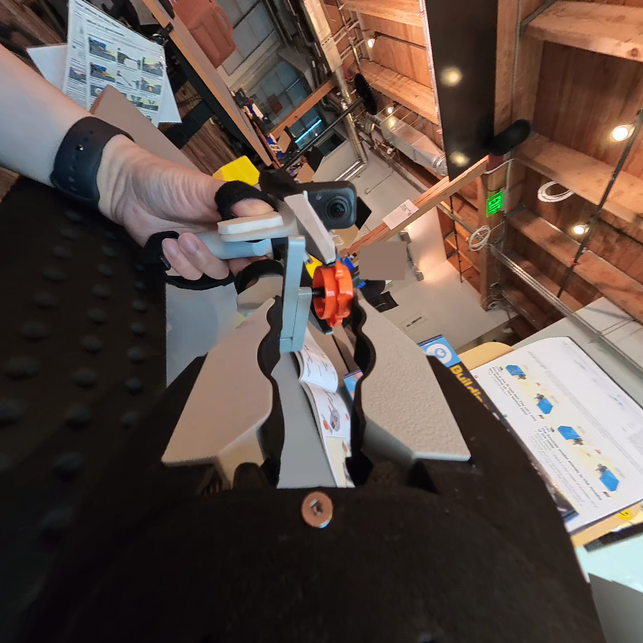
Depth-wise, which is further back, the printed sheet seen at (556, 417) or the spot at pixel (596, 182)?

spot at pixel (596, 182)

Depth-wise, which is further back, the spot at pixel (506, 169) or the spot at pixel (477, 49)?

spot at pixel (506, 169)

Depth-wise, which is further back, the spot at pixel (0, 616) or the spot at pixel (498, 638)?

spot at pixel (0, 616)

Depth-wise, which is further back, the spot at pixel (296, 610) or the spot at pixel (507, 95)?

spot at pixel (507, 95)

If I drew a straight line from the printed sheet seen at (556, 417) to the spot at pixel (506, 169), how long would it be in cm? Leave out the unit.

435

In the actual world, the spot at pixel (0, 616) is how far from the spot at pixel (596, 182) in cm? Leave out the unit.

423

